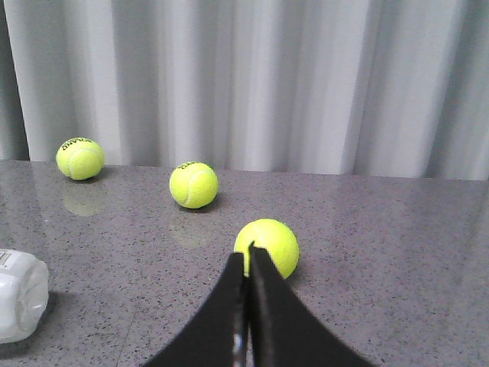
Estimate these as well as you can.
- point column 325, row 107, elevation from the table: 12.0 centimeters.
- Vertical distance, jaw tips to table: 18.5 centimeters.
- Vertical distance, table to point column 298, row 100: 12.7 centimeters.
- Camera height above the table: 25.9 centimeters.
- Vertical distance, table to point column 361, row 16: 26.9 centimeters.
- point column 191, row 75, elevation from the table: 16.3 centimeters.
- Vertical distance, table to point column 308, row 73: 17.5 centimeters.
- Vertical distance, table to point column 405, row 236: 0.0 centimeters.
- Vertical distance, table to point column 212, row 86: 14.3 centimeters.
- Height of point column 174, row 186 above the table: 3.8 centimeters.
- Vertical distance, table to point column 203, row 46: 20.9 centimeters.
